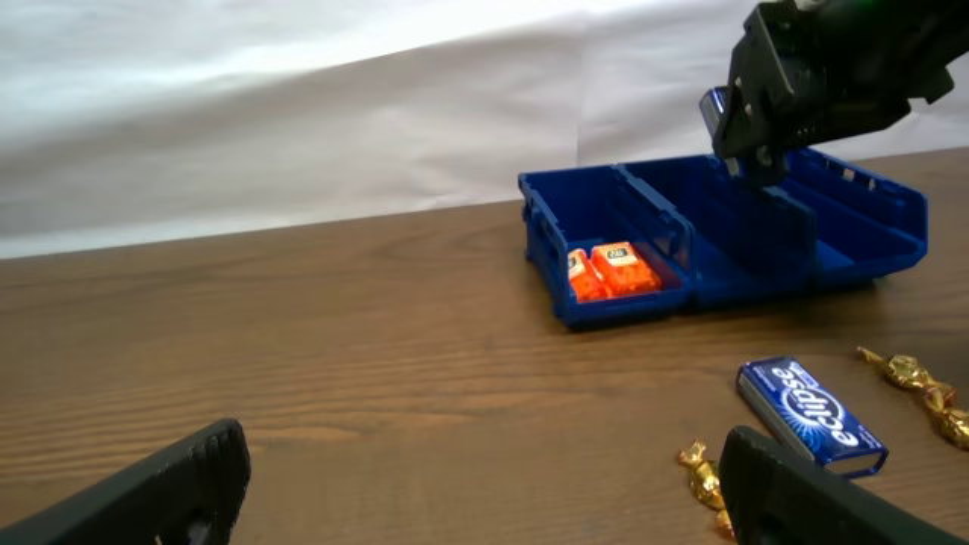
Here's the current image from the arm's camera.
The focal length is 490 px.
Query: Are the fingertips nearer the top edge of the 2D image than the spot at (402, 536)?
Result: yes
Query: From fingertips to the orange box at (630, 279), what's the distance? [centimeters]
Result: 32.9
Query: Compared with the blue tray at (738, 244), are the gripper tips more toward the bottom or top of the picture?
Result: bottom
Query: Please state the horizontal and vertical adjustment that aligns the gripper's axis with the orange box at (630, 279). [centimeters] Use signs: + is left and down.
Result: (-10.8, 10.8)
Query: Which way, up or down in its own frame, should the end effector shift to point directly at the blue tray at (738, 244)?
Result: down
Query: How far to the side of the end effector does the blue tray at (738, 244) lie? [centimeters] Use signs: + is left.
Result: -22.3
